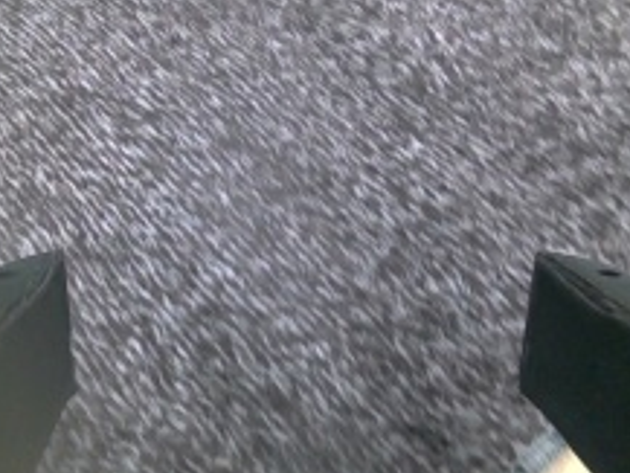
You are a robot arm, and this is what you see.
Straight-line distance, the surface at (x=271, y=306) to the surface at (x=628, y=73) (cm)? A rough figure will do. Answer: Approximately 13 cm
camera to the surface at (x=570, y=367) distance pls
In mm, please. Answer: Approximately 86 mm
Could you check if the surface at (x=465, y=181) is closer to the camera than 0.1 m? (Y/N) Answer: N
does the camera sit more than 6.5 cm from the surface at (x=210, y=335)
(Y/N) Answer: Y
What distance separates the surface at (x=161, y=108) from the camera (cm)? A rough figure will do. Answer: Approximately 18 cm
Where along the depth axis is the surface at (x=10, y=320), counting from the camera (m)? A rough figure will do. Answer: Approximately 0.07 m
